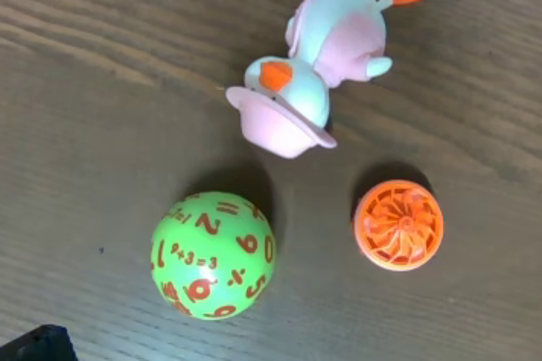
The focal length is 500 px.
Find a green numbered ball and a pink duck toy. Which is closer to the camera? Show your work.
Green numbered ball: pixel (213, 245), depth ~ 23.1 cm
Pink duck toy: pixel (335, 26), depth ~ 26.7 cm
Compare the depths: 23.1 < 26.7
Answer: green numbered ball
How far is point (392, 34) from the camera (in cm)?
31.9
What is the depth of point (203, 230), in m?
0.234
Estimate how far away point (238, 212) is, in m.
0.245
